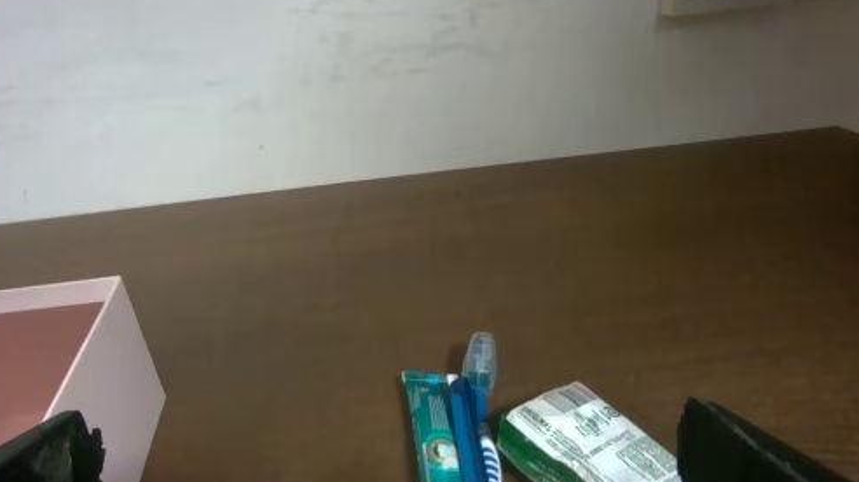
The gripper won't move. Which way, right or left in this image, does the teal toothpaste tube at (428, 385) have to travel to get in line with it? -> Left
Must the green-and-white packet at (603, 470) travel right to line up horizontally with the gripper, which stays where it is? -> No
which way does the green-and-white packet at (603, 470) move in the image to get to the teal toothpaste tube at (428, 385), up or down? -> Up
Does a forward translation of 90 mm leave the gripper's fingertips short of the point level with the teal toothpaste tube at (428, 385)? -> Yes
